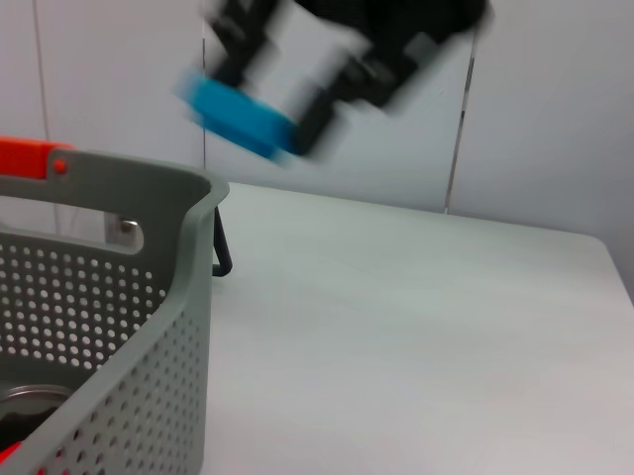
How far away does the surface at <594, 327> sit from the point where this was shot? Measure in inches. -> Depth: 24 in.
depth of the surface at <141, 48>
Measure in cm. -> Its depth is about 92 cm.
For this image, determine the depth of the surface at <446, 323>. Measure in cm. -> Its depth is about 59 cm.
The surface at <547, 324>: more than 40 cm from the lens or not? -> yep
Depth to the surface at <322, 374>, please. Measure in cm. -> I'd estimate 50 cm.
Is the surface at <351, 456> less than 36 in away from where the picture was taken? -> yep
